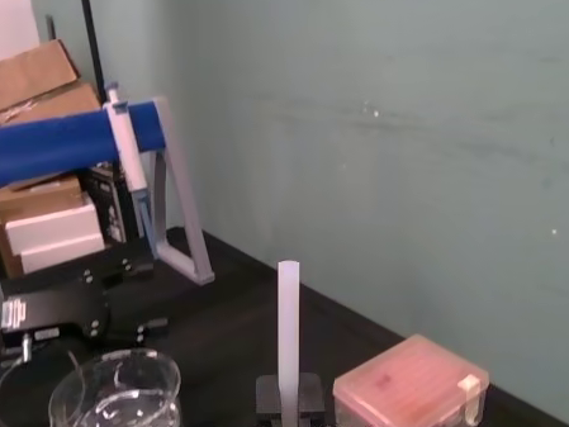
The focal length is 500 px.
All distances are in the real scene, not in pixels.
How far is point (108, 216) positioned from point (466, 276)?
1366 mm

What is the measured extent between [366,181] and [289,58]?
1.005 ft

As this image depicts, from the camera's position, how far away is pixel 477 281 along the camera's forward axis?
83.3 cm

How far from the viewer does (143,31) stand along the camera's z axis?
1.50m

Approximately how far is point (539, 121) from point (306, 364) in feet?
1.47

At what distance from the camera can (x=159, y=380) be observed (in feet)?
1.31

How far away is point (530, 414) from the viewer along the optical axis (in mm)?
476

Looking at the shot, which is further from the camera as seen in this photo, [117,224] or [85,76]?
[85,76]

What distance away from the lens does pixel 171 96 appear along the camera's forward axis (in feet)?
4.85

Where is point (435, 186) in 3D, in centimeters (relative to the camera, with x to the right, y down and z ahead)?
(24.9, -4.5, 84.2)

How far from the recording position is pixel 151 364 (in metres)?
0.40

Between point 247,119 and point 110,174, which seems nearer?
point 247,119

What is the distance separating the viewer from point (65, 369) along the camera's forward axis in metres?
0.57

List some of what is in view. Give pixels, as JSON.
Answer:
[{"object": "rod", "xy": [288, 327]}]

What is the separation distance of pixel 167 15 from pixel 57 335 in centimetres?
113.0

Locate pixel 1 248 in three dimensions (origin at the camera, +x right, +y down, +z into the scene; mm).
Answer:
(-959, 120, 1638)

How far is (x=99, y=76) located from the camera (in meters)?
1.17
